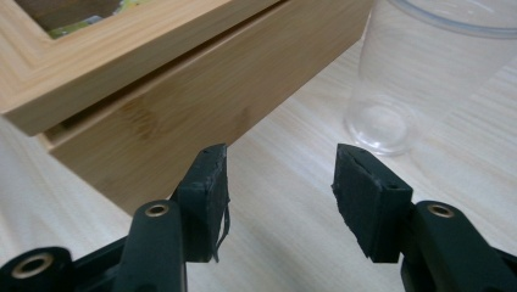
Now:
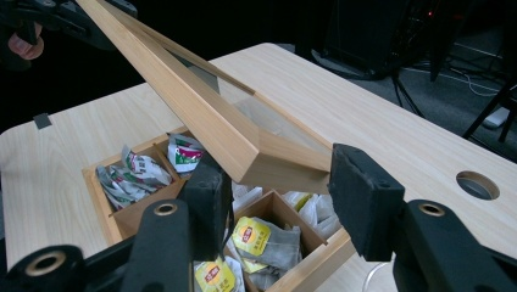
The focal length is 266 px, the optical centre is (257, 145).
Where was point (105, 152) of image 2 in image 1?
out of view
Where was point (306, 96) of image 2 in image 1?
out of view
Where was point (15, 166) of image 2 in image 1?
out of view
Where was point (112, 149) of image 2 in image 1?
out of view
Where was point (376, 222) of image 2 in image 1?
on the gripper
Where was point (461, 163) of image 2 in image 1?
out of view
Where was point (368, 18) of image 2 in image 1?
out of view
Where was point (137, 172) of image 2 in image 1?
out of view
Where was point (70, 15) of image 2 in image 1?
moved
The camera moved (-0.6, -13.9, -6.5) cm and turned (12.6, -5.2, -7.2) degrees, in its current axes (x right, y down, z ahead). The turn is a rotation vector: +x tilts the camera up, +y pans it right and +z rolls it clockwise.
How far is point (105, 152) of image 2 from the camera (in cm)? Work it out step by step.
In image 1: out of view, so can't triangulate
Depth ≈ 41.1 cm
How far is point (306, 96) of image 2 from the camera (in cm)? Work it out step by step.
In image 1: out of view, so can't triangulate
Depth ≈ 51.4 cm
